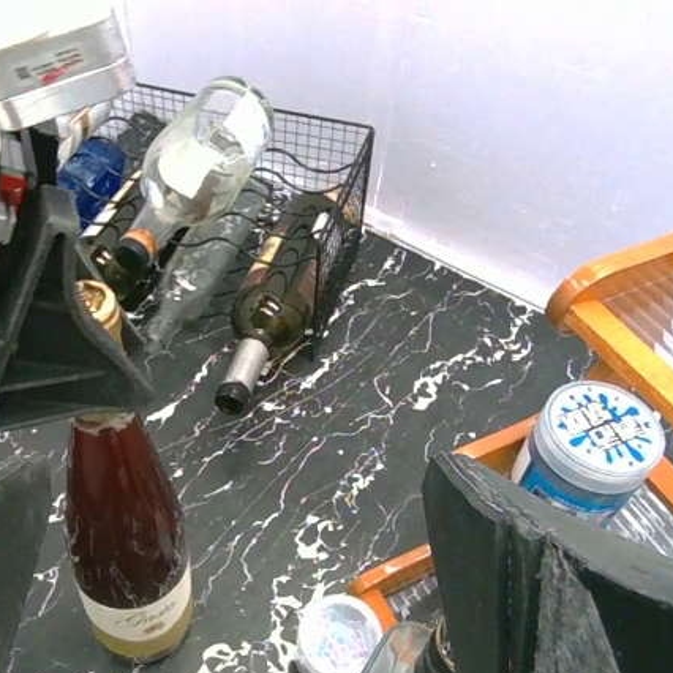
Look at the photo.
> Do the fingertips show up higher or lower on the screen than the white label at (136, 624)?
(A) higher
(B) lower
A
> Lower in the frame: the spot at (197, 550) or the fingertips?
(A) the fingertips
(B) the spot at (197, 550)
B
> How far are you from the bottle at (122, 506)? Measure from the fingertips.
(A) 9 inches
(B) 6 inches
A
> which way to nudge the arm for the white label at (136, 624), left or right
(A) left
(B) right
A
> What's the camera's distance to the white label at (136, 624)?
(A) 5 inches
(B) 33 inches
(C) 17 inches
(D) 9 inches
C
